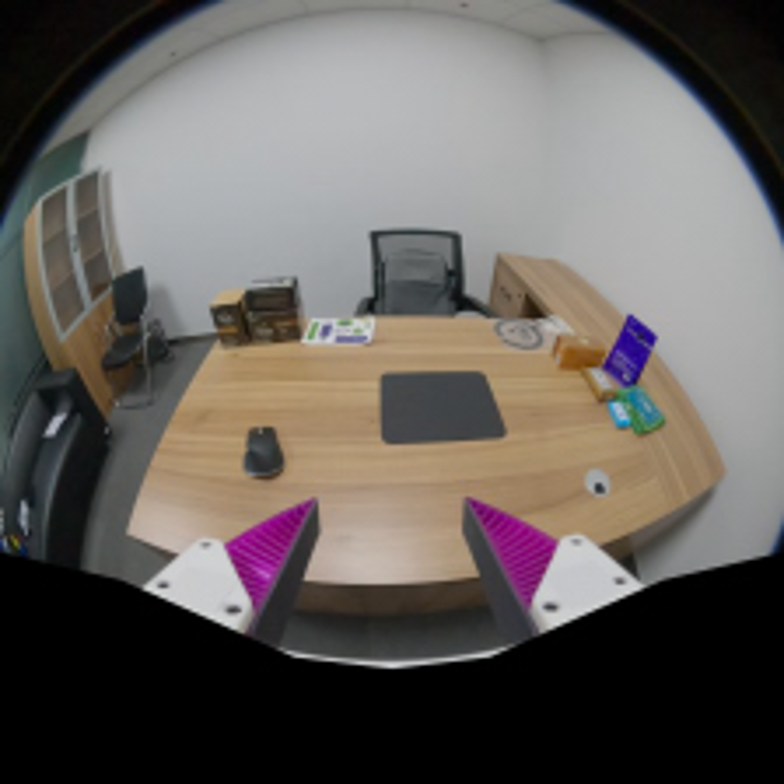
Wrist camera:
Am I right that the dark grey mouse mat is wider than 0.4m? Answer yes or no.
No
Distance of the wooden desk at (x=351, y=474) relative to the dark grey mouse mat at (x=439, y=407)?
Approximately 0.238m.
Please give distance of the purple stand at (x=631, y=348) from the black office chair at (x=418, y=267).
The distance is about 0.886m.
